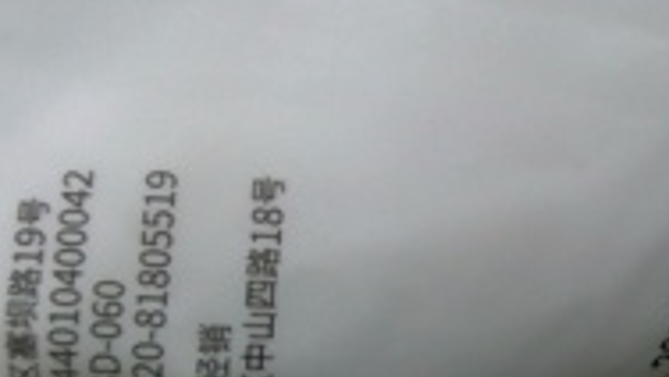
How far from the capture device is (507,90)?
0.062m

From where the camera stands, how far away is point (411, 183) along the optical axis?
62mm

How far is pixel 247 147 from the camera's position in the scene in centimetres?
6.4

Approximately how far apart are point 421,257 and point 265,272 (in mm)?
12

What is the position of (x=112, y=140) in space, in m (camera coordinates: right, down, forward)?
(-0.017, -0.004, 0.066)

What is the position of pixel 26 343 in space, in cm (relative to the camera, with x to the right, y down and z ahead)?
(-2.4, 1.2, 6.5)

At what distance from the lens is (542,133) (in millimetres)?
62

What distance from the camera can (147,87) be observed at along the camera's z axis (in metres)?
0.066

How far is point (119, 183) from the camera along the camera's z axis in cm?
6.5

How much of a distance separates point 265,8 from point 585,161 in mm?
29

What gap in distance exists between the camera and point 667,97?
62 millimetres

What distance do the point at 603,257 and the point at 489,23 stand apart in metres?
0.022

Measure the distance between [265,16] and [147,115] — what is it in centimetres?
1.2

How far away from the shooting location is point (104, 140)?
2.58 inches

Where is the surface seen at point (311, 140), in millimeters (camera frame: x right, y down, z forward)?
(-2, -4, 63)

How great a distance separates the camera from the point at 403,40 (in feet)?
0.208

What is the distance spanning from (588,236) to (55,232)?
43 millimetres
